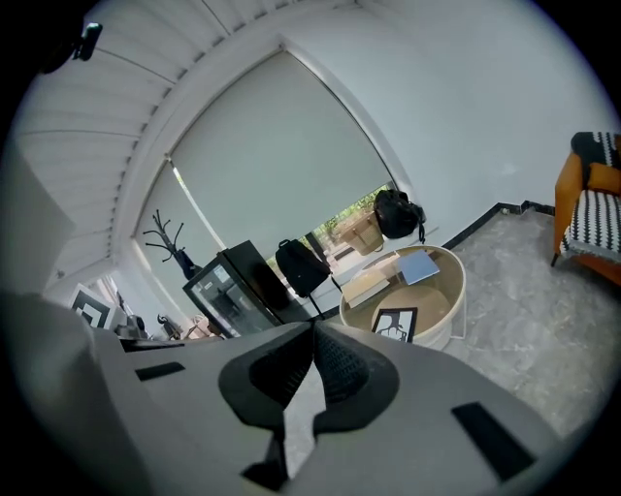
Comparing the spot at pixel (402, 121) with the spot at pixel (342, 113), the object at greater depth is the spot at pixel (342, 113).
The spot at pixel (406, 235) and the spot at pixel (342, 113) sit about 48.0 inches from each other.
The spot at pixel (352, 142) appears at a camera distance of 44.2 inches.
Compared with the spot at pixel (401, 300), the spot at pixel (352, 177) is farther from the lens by 23.5 inches.
